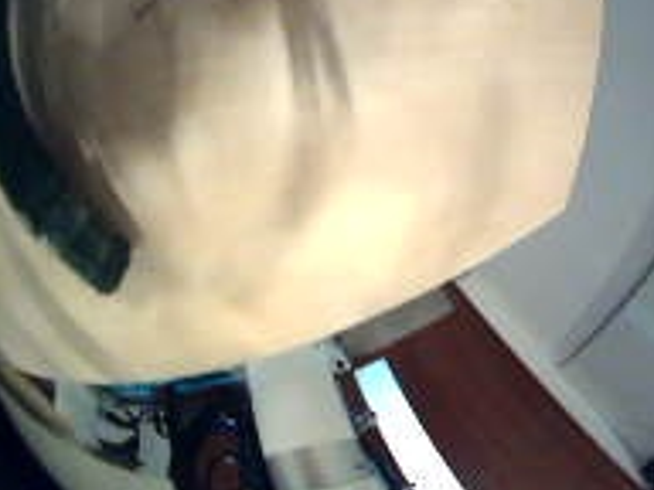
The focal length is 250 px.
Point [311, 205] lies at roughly 142 mm from the camera.
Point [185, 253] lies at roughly 146 mm from the camera.
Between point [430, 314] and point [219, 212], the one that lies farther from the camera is point [430, 314].
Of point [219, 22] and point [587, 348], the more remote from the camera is point [587, 348].
